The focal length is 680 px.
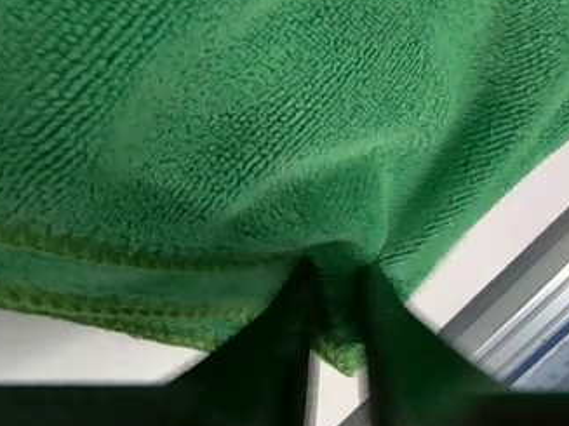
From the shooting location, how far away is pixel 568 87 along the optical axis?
0.461 ft

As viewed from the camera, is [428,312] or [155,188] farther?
[428,312]

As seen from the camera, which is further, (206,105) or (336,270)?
(336,270)

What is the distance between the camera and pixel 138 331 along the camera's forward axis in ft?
0.451

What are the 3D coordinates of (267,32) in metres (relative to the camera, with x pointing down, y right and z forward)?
(-0.026, -0.002, 0.096)

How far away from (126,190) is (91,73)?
21 mm

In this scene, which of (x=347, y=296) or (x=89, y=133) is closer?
(x=89, y=133)

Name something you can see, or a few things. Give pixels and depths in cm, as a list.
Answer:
- green towel (303, 26): 9.9 cm

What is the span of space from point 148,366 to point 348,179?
7.6 cm

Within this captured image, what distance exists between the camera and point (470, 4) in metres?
0.114

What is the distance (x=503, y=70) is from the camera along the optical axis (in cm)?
12.9

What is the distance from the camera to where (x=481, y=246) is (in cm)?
21.2

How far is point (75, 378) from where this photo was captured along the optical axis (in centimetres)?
15.7

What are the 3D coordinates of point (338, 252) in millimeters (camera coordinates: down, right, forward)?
(8, 11, 137)

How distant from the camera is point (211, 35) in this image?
9.1cm

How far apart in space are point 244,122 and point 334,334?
2.31 inches

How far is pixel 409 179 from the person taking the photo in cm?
13.8
